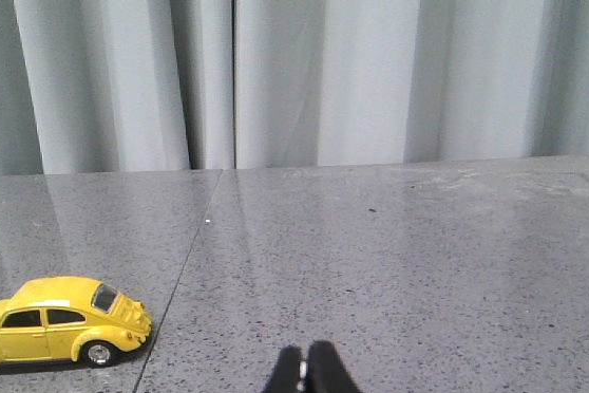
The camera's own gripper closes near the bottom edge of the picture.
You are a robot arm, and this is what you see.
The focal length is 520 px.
how far is the hand from the car @ (58,320) at the finger tips
(in millimeters) Answer in a sentence.
Answer: Right now, the car @ (58,320) is 208 millimeters from the gripper tips.
